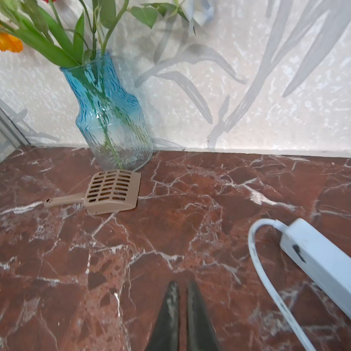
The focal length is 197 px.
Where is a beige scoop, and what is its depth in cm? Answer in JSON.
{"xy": [110, 191], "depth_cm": 35.5}
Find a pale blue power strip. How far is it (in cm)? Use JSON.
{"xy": [333, 273], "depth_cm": 19.3}
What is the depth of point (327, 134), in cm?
36.1
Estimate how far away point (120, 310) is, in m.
0.245
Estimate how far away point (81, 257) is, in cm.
30.4
